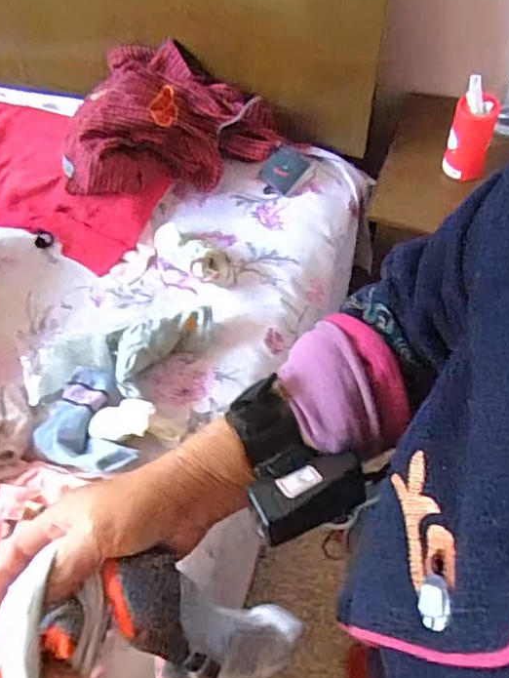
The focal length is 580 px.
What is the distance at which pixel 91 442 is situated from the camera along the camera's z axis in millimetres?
828

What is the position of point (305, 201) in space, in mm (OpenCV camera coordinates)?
(93, -251, 1025)

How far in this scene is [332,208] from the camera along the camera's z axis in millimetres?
1030

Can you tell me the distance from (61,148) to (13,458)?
1.759ft

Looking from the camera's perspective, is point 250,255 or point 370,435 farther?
point 250,255

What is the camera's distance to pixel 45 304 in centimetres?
98.5

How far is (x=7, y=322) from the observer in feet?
3.174

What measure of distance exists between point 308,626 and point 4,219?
0.865 meters

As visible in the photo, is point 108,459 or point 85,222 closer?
point 108,459

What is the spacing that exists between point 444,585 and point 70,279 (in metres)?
0.873

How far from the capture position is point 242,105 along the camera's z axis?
101.2cm

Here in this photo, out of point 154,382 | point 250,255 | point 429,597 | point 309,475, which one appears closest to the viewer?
point 429,597

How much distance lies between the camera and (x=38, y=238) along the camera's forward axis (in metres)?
1.034

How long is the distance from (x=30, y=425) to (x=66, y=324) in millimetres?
183

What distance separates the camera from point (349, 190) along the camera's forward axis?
104.8cm

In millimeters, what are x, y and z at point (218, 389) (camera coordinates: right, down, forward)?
(-52, 73, 876)

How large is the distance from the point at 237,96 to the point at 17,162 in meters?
0.422

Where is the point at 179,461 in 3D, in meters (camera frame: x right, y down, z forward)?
(-0.044, 0.072, 0.353)

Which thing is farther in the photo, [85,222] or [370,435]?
[85,222]

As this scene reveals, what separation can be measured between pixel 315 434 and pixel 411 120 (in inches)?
34.35

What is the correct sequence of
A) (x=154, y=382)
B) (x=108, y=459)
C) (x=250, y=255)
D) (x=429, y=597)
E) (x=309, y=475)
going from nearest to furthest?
(x=429, y=597) → (x=309, y=475) → (x=108, y=459) → (x=154, y=382) → (x=250, y=255)

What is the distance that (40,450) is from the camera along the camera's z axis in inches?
31.99

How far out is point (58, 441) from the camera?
80.9 centimetres
